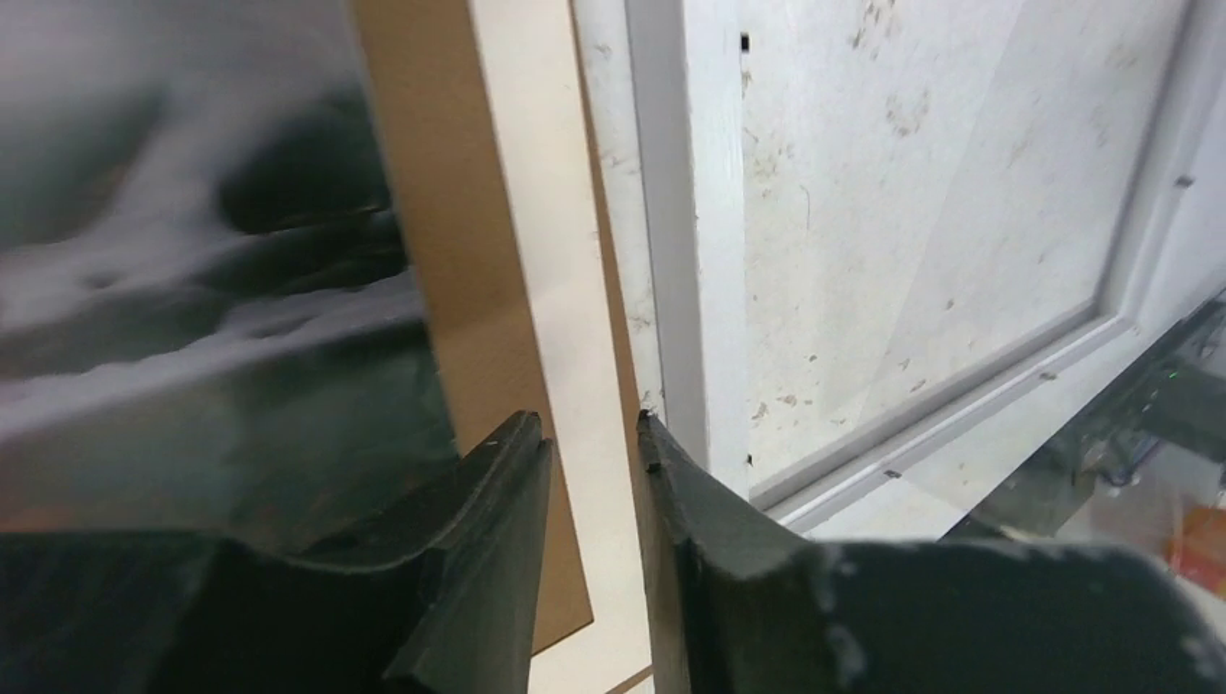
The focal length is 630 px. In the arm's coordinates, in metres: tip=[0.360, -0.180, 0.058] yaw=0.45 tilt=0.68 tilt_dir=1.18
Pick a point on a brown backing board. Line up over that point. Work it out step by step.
Brown backing board: pixel (415, 32)
Going straight down, the gripper lands at: (508, 347)
Error right in the picture: about -0.018 m
Error up in the picture: about 0.085 m
Picture right, in the arm's axes = (cos(yaw), sin(yaw)) = (cos(0.45), sin(0.45)) = (0.900, 0.435)
Picture up, in the arm's axes = (-sin(yaw), cos(yaw)) = (-0.435, 0.900)
Move = error right * picture right + error up * picture up = -0.018 * (0.900, 0.435) + 0.085 * (-0.435, 0.900) = (-0.053, 0.069) m
New position = tip + move = (0.360, -0.180) + (-0.053, 0.069) = (0.307, -0.111) m
Distance to move = sqrt((-0.053)^2 + 0.069^2) = 0.087 m
Lined up already (within 0.02 m)? 0.087 >= 0.02, so no
